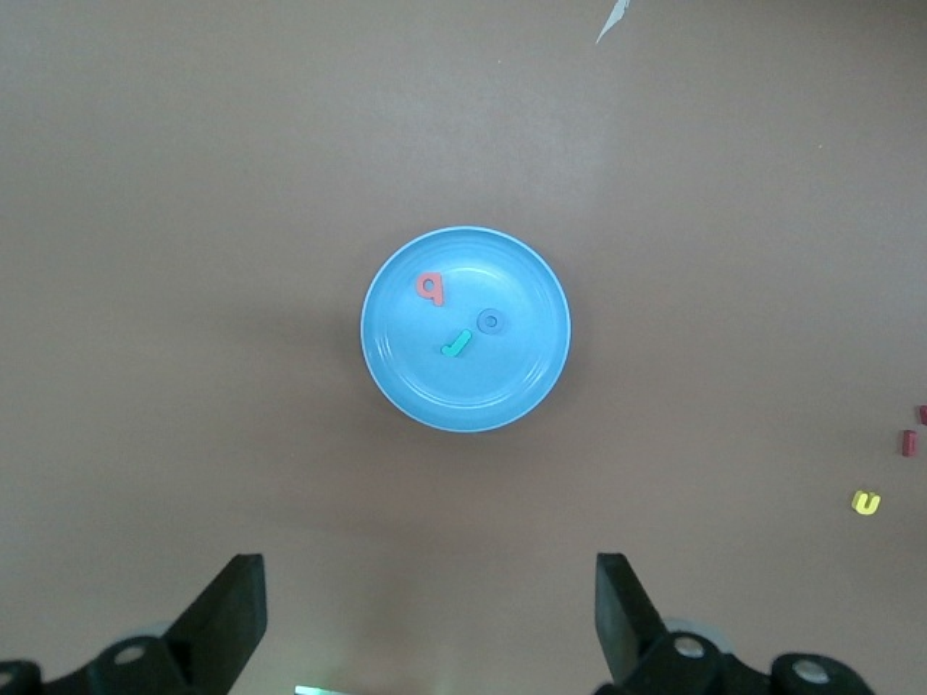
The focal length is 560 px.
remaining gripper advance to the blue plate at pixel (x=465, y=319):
15 inches
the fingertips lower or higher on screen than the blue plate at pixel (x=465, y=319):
lower
